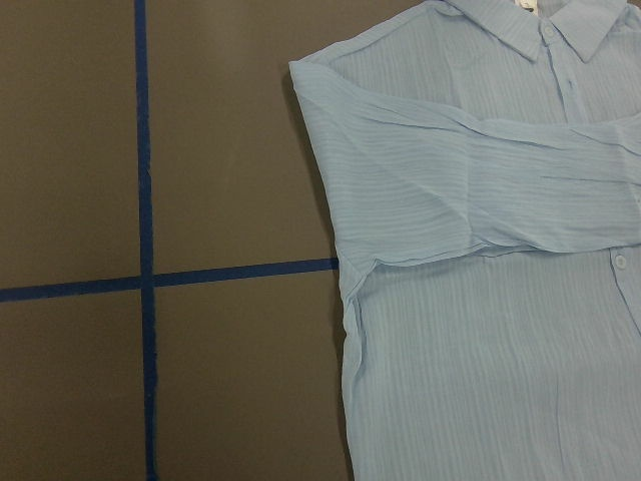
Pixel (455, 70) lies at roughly 47 cm from the camera.
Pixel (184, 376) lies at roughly 34 cm from the camera.
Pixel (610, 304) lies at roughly 41 cm from the camera.
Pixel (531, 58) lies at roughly 48 cm from the camera.
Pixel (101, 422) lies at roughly 32 cm from the camera.
